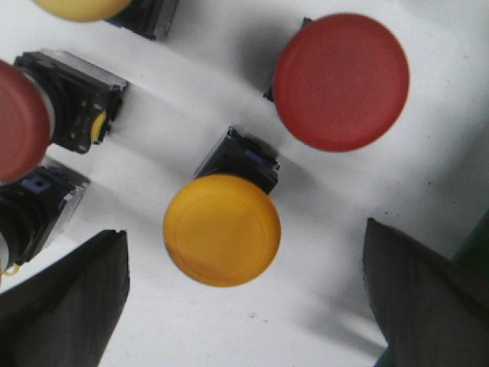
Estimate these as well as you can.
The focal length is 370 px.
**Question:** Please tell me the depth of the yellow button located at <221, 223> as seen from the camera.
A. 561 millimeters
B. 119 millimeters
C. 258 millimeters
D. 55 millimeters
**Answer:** B.

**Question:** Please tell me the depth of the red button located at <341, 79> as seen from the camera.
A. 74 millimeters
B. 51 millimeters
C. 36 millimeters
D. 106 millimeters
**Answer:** D.

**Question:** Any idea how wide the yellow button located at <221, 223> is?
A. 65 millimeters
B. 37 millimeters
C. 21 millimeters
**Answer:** B.

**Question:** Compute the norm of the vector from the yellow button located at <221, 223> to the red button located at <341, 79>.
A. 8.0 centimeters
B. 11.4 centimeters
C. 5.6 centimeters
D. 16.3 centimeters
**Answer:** C.

